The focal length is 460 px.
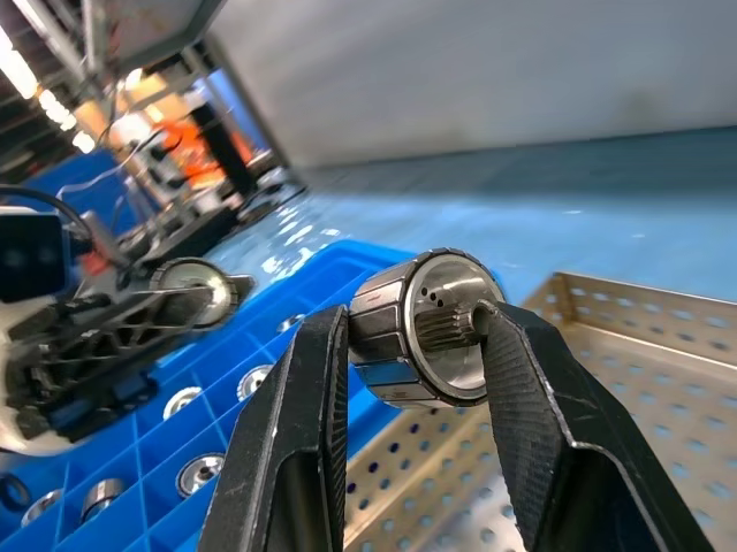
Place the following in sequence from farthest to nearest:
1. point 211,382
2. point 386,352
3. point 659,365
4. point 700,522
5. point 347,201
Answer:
point 347,201 > point 211,382 > point 659,365 > point 700,522 > point 386,352

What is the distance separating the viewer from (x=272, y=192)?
111.1cm

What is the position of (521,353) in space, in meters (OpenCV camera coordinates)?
(0.027, 0.013, 0.076)

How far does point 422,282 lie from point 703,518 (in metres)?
0.163

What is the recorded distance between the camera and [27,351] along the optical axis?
0.183 m

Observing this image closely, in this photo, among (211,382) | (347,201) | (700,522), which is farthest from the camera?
(347,201)

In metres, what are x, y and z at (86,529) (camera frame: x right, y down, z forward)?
(-0.166, 0.152, 0.273)

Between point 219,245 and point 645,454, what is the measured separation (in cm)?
94.2

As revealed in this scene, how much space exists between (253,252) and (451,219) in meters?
0.381

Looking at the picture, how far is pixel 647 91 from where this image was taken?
17.17 inches

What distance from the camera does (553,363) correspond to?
0.071 meters

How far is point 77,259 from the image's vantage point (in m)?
0.213

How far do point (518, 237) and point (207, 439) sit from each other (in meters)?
0.300

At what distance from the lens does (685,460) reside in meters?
0.191

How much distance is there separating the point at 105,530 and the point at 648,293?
34.1cm

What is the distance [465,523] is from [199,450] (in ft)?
0.573

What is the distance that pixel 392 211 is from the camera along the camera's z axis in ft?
2.032

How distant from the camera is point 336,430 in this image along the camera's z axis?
6.9cm

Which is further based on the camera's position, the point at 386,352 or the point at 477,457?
the point at 477,457

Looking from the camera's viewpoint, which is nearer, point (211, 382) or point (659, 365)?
point (659, 365)

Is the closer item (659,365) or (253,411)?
(253,411)

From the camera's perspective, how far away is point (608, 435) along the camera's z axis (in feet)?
0.198

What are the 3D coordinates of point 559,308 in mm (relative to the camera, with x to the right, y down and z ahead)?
(119, 18, 272)
